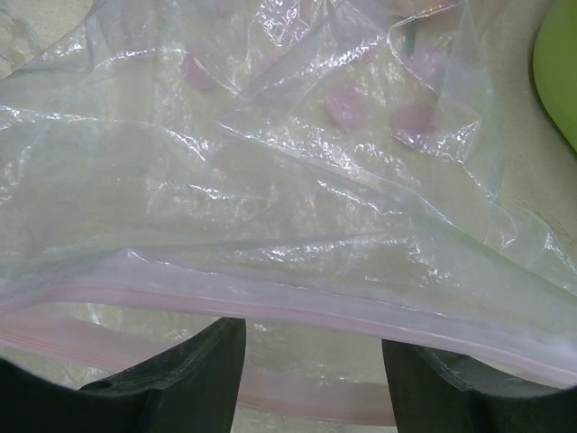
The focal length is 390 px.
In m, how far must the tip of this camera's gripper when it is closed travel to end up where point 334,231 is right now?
0.062

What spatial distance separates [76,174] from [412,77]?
18.5 centimetres

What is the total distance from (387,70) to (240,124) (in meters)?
0.087

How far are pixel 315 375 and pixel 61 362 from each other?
125 millimetres

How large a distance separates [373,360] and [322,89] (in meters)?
0.146

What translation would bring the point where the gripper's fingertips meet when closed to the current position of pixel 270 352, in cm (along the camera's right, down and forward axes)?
(-1.8, 3.1, 5.3)

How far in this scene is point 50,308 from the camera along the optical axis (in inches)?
7.96

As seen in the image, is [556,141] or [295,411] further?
[556,141]

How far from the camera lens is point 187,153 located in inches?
8.04

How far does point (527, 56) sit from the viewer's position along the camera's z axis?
0.235 metres

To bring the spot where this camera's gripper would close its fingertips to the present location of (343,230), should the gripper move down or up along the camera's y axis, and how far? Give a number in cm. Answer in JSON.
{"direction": "up", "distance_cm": 3.1}

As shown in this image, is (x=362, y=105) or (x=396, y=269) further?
(x=362, y=105)

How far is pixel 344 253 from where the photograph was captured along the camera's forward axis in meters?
0.194

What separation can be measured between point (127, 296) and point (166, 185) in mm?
57

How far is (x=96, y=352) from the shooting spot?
0.200m

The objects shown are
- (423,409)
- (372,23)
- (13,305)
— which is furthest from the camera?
(372,23)

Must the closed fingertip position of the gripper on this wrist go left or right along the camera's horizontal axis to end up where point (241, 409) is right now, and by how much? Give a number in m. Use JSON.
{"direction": "left", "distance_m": 0.033}

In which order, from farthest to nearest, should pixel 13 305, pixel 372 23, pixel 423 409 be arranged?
pixel 372 23
pixel 13 305
pixel 423 409

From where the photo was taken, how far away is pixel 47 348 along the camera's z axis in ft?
0.645

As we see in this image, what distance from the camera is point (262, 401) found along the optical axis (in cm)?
19.3

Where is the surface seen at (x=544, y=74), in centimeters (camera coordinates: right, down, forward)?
(14.8, -8.2, 21.5)

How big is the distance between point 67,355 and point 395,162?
0.194 metres

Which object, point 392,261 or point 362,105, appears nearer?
point 392,261

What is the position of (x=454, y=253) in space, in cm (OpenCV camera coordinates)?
(8.4, 1.8, 19.2)

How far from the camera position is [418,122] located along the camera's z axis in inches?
8.53

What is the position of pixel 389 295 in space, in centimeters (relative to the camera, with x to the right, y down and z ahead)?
(5.0, 3.9, 18.9)

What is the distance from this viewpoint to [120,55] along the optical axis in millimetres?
205
